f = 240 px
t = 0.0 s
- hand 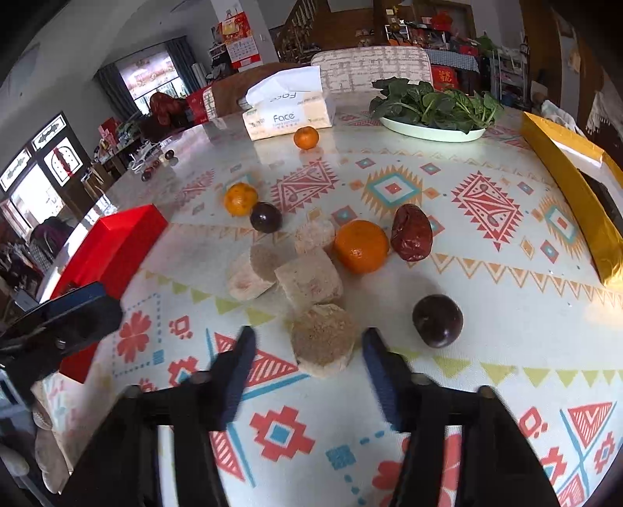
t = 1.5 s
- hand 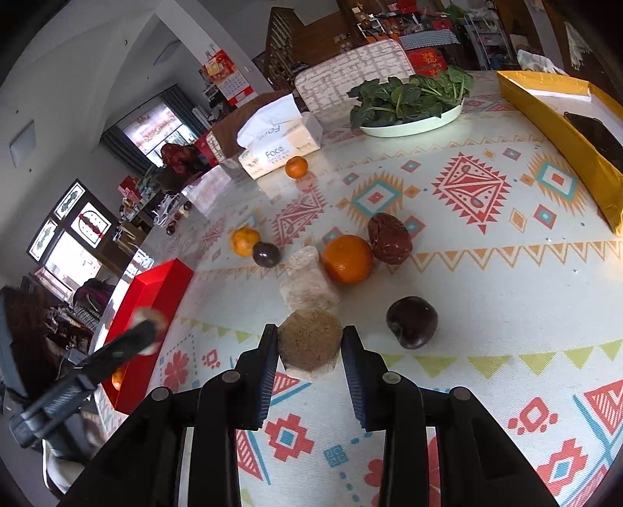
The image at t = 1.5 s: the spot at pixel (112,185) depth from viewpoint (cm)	383
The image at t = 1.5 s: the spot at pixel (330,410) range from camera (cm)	12
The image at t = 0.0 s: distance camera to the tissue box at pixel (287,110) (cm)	30
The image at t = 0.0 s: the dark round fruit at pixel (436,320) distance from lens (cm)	10
